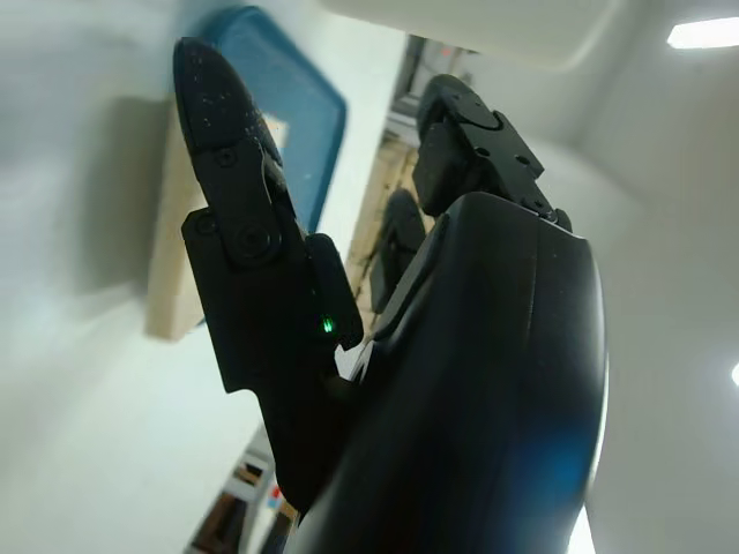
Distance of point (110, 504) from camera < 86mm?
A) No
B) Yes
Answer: A)
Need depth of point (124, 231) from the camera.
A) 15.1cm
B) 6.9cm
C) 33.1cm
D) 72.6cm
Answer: A)
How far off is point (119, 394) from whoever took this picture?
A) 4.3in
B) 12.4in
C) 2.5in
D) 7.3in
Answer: D)
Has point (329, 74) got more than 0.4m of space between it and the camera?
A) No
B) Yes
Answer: A)
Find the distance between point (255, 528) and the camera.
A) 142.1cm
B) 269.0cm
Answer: A)
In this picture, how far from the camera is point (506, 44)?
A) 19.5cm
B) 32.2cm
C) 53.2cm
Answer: A)
